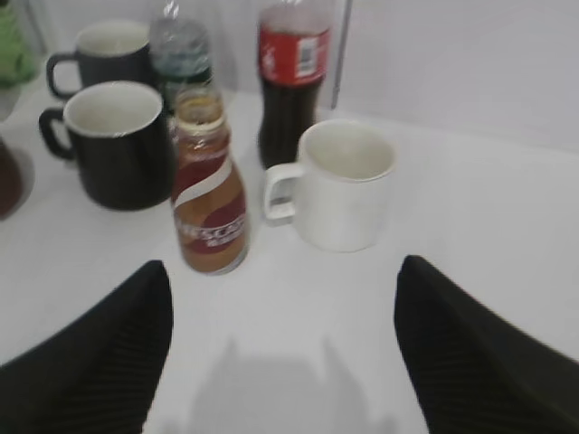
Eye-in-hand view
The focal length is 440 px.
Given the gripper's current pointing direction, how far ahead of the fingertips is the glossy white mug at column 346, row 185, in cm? 18.9 cm
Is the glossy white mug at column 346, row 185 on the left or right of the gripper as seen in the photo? Right
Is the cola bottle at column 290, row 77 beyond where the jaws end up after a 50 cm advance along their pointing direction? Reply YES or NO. NO
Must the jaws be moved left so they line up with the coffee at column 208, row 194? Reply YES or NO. YES
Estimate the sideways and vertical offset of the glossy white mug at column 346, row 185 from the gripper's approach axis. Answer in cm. Right: 4.5 cm and down: 4.7 cm
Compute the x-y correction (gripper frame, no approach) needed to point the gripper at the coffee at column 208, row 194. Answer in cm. Left: 4.7 cm and down: 4.0 cm
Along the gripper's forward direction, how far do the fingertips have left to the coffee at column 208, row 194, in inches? 6.2 in
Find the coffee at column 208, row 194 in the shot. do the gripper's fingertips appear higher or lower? Lower
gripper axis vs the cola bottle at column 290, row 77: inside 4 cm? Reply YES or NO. YES
